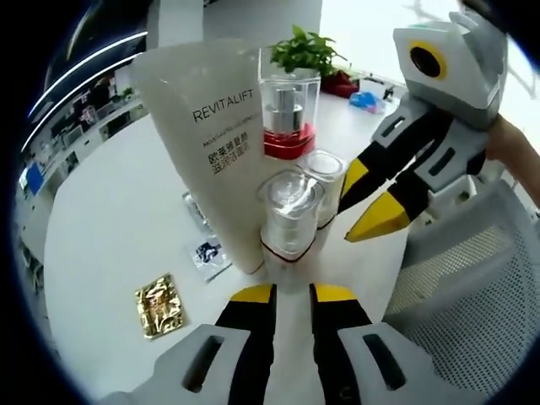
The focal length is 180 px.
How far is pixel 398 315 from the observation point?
0.14 m

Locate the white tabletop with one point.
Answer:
[110,228]

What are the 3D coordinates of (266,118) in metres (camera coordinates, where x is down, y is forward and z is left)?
(-0.053, 0.096, 0.012)

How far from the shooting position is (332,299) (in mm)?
82

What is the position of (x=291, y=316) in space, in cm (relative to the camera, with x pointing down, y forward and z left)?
(10.3, 14.7, -0.4)

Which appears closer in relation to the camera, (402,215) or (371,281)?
(402,215)

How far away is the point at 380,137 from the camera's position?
0.399 feet

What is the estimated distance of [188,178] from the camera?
0.06 meters

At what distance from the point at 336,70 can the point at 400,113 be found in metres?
0.89

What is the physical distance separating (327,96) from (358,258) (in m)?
0.78

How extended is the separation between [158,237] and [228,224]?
18.0cm

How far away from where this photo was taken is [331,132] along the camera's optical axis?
0.41m

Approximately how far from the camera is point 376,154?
0.12m

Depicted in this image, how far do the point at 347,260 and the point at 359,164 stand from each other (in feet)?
0.36

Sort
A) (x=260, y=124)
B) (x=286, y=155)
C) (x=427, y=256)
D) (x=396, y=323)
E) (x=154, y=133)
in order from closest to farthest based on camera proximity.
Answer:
(x=260, y=124) → (x=286, y=155) → (x=396, y=323) → (x=427, y=256) → (x=154, y=133)

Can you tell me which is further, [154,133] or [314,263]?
[154,133]

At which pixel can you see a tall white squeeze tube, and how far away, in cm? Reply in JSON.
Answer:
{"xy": [211, 136], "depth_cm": 5.7}

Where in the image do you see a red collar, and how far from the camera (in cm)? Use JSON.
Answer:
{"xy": [289, 144], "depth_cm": 10.1}

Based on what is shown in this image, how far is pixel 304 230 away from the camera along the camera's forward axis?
3.46 inches

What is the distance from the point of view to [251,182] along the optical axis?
0.292 ft
